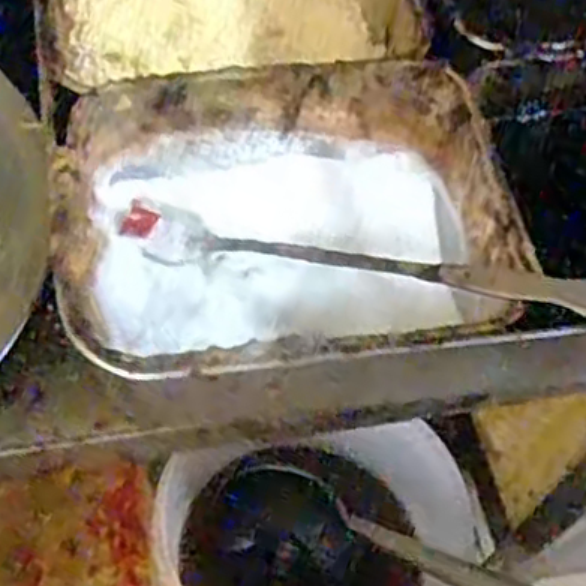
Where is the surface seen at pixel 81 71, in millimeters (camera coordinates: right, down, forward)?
(-84, -88, 374)

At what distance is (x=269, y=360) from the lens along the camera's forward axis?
0.262 meters

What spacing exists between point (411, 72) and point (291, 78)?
1.65 inches

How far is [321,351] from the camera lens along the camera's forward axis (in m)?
0.264

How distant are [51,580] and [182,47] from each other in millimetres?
589

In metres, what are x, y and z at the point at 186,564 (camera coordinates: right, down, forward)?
(-0.073, 0.187, 0.638)

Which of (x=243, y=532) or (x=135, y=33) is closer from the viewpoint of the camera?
(x=135, y=33)

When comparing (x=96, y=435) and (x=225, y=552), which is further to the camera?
(x=225, y=552)

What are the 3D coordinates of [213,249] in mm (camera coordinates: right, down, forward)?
(-29, -16, 340)

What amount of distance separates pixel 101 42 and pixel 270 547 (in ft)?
1.285

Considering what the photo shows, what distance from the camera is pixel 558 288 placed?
27.9 cm

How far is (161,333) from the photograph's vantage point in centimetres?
32.3

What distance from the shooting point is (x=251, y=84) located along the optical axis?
320 millimetres

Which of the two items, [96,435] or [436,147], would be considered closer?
[96,435]

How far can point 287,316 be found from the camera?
0.336m

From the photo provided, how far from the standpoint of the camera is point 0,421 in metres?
0.307

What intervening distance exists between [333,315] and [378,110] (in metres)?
0.075

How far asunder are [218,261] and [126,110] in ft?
0.208

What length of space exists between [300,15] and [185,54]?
0.176ft

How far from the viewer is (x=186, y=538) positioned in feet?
2.107

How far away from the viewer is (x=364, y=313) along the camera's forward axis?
1.111 ft

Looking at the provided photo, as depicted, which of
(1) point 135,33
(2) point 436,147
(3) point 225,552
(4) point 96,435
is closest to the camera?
(4) point 96,435

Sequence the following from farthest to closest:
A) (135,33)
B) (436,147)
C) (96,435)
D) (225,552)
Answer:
(225,552) → (135,33) → (436,147) → (96,435)
